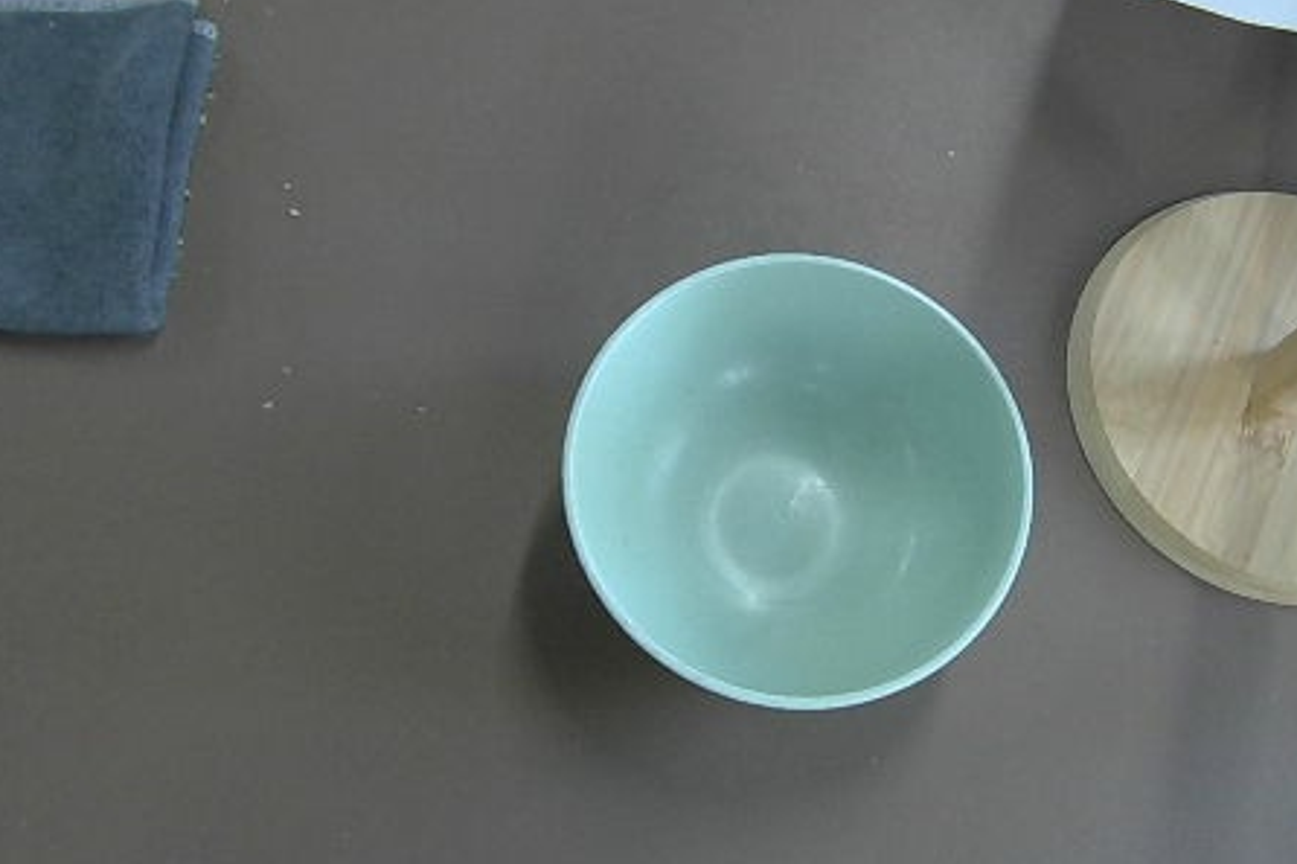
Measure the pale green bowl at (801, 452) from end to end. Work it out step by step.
Physical span ~ 13.3 cm
Endpoints: (565, 480), (1030, 480)
Span in pixels = 1030 - 565 = 465 px
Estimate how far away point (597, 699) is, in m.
0.408
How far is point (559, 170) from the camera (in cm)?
46.5
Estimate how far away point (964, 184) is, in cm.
48.5
